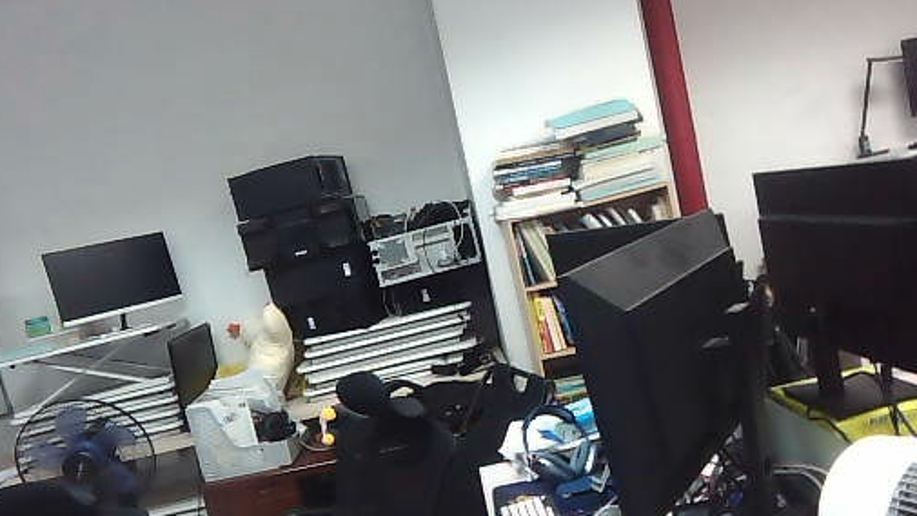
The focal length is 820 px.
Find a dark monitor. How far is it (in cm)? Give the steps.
Pixel: (113, 278)
Endpoints: (53, 291), (173, 268)
Span in the image = √((173 − 53)² + (291 − 268)²) = 122 px
Actual span ≈ 52.4 cm
Depth = focal length × actual span / span in the image = 820 × 52.4 / 122 = 352.2 cm
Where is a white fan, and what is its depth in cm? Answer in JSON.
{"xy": [896, 511], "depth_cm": 93.4}
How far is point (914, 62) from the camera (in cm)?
378.6
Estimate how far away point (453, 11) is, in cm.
328.5
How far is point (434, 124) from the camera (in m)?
3.764
